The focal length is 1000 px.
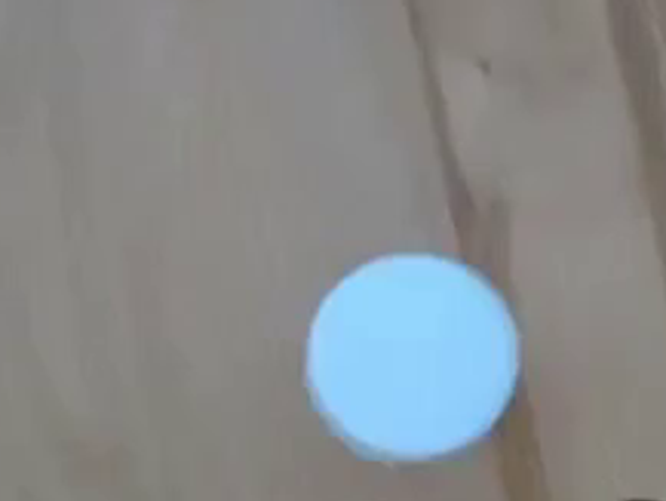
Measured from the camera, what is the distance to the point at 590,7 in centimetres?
24.5

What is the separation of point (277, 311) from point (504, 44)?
85 mm

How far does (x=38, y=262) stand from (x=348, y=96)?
88 mm

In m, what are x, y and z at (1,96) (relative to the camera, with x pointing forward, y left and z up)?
(0.262, 0.083, 0.038)

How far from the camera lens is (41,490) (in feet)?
0.82

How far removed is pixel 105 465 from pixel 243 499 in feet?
0.12

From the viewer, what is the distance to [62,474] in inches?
9.79

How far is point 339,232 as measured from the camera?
0.25 meters

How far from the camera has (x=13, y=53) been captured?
0.862ft

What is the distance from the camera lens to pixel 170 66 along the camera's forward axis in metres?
0.26

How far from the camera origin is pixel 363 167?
0.25m

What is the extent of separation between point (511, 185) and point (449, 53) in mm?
36

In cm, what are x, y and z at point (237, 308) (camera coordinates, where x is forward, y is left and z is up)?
(24.8, 2.3, -1.5)

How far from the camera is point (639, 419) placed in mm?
232

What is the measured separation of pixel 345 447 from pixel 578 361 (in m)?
0.06

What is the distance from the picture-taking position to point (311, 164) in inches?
9.81

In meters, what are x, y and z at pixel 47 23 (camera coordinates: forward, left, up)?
(0.262, 0.071, 0.056)

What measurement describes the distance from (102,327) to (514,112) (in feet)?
0.38
